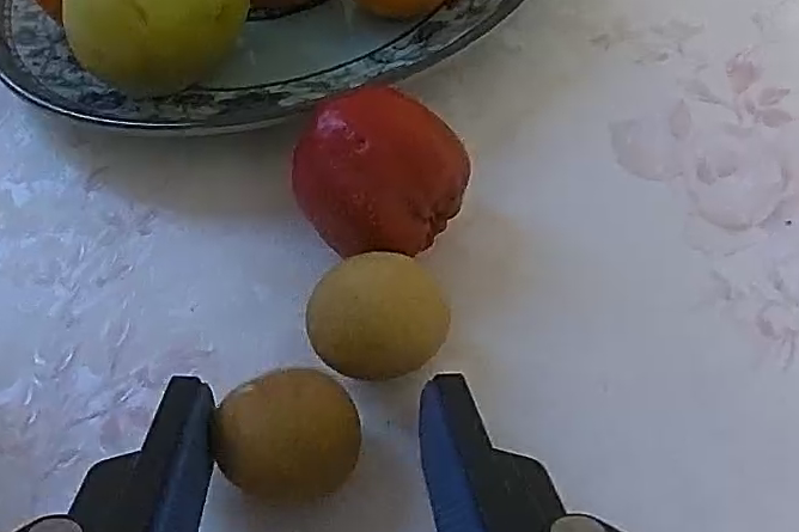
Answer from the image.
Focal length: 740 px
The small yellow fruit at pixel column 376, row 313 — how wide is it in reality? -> 2.4 cm
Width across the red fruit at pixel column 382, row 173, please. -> 3.3 cm
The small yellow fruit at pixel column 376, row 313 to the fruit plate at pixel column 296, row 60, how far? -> 8.3 cm
